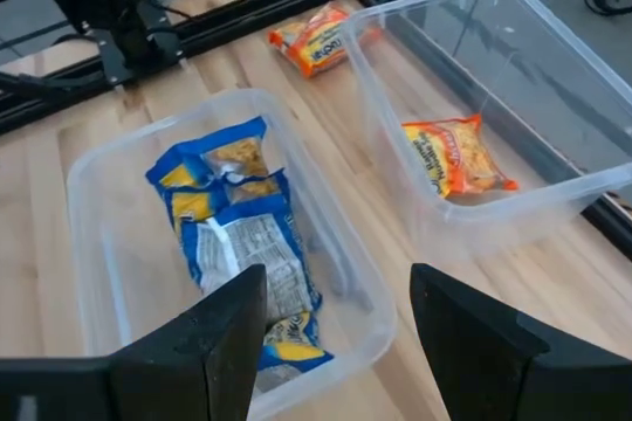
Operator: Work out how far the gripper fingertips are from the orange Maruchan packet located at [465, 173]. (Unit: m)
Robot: 0.336 metres
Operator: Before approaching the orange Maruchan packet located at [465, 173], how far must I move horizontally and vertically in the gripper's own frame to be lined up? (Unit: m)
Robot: right by 0.155 metres, then down by 0.046 metres
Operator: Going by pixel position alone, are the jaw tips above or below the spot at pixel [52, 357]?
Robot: above
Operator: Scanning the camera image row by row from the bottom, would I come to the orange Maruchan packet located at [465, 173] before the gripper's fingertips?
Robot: no
